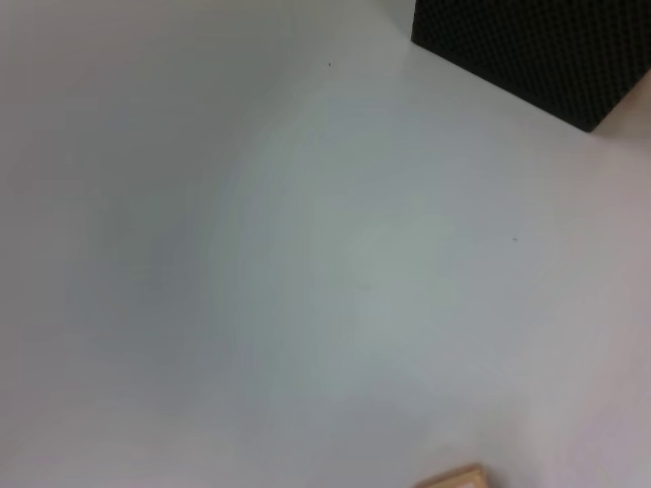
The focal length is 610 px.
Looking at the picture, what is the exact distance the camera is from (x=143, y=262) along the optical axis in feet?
0.692

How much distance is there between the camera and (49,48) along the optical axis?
0.749 ft

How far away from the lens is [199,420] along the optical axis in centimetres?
20.0

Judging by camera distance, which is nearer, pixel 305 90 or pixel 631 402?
pixel 631 402

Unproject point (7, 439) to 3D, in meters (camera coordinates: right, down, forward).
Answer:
(-0.106, 0.063, 0.203)

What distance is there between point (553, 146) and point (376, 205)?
2.48 inches

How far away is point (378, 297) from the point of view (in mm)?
204

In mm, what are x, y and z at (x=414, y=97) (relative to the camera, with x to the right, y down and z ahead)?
(29, -52, 216)

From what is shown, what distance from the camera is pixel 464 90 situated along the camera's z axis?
0.708ft

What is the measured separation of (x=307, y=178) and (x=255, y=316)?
0.051m

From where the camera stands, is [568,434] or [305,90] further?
[305,90]

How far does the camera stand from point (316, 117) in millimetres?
217

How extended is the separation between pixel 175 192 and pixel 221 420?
0.258ft

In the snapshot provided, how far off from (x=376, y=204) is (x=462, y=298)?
0.139 ft

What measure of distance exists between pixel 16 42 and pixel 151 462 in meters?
0.159

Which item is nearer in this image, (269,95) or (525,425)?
(525,425)

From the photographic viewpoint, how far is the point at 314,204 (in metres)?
0.211

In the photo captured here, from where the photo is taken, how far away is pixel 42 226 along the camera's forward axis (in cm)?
21.6

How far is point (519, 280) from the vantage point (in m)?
0.202

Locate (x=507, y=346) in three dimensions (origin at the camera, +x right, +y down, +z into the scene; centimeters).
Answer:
(5.6, 3.2, 19.9)
